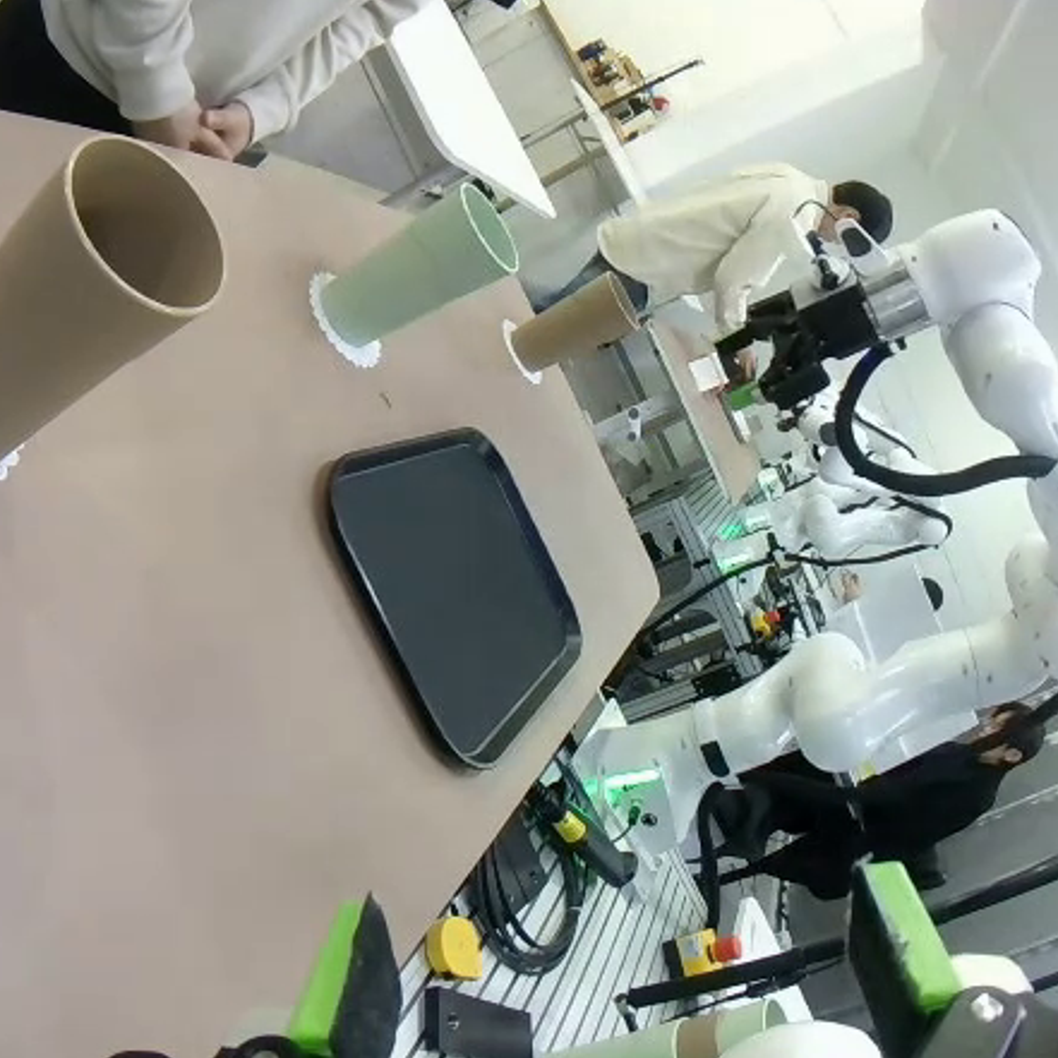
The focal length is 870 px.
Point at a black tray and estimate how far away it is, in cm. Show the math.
Pixel: (440, 545)
Edge pixels: (391, 446), (527, 719)
Size in pixels = sqrt((527 - 391)^2 + (719 - 446)^2) = 305 px
Physical size ≈ 26.1 cm
Distance = focal length * physical size / size in pixels = 870 * 26.1 / 305 = 74.4 cm
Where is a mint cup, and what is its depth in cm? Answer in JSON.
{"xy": [457, 250], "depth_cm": 67.8}
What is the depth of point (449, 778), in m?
0.617
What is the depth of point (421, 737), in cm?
60.5
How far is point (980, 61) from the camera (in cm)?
336.9
